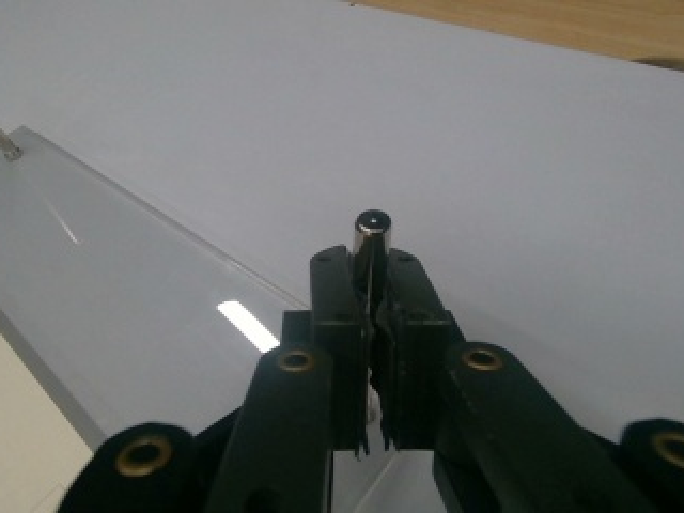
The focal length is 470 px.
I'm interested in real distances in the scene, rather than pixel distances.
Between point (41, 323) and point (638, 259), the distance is 19.8 centimetres.
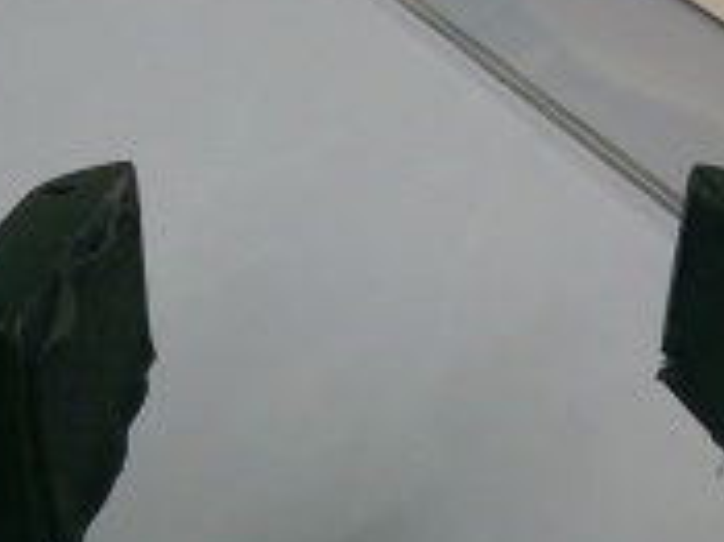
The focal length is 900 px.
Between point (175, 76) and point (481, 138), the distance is 7.0 centimetres.
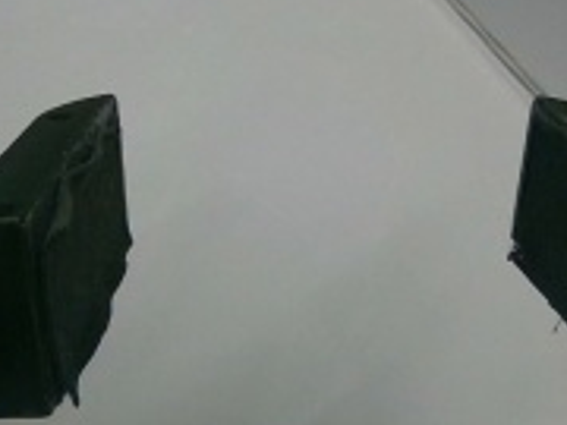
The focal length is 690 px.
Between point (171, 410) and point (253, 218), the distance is 5.6 centimetres.
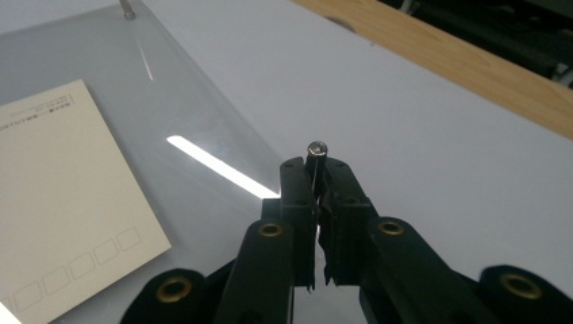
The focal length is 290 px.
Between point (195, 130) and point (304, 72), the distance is 9.5 centimetres.
